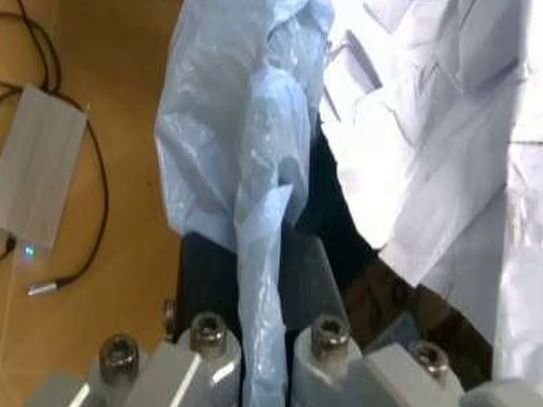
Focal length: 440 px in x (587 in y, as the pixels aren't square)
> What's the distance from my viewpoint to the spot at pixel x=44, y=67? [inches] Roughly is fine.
around 36 in
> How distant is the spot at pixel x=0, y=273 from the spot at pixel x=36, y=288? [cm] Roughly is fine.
around 6 cm
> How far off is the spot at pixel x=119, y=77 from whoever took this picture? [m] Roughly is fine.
around 1.03 m
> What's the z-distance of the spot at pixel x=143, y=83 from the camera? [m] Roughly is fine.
around 1.06 m
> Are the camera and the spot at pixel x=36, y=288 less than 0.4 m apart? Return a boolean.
false
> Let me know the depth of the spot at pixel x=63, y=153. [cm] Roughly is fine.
around 84 cm
